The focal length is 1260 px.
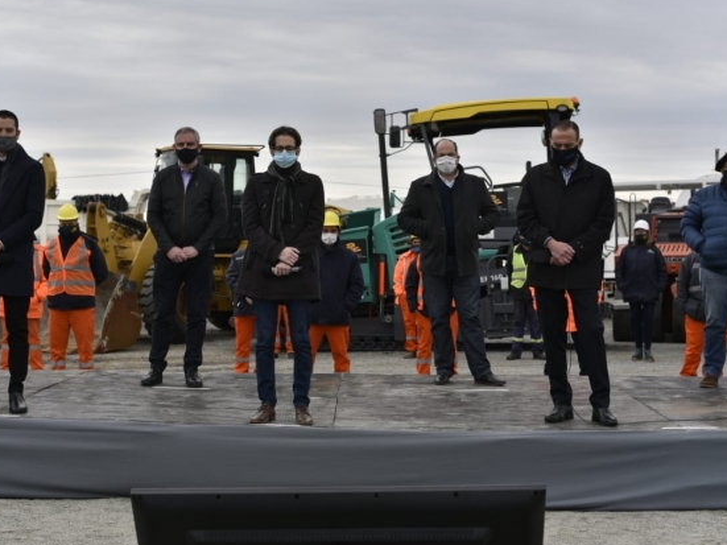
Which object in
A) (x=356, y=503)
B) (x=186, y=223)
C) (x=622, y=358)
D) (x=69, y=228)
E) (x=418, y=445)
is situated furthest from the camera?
(x=622, y=358)

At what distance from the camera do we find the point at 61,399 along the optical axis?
26.7 feet

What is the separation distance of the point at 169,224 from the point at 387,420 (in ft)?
8.26

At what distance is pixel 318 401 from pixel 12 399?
1922 millimetres

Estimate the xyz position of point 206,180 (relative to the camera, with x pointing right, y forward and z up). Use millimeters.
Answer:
(-1118, 8971, 658)

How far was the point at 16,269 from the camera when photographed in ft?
24.8

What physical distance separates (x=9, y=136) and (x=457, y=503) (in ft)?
18.6

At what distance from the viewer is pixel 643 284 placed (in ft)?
58.1

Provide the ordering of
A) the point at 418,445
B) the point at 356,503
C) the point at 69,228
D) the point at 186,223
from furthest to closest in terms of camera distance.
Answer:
the point at 69,228
the point at 186,223
the point at 418,445
the point at 356,503

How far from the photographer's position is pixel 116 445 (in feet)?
22.6

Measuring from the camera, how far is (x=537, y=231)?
24.1 feet

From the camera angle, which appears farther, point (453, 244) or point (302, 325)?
point (453, 244)

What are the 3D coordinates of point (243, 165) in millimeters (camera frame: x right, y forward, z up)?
(-2070, 21725, 1843)

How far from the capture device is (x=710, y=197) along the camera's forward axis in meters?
9.24

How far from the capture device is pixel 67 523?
21.2 feet

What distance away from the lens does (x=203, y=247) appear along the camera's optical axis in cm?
882

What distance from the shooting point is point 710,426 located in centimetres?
708

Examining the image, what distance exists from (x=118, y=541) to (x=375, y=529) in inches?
149

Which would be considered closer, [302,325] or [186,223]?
[302,325]

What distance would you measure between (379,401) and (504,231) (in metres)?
10.7

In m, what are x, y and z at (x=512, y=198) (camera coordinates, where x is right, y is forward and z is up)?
(2.13, 18.04, 1.05)

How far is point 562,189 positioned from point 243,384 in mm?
2961

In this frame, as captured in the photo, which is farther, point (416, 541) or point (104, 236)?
point (104, 236)
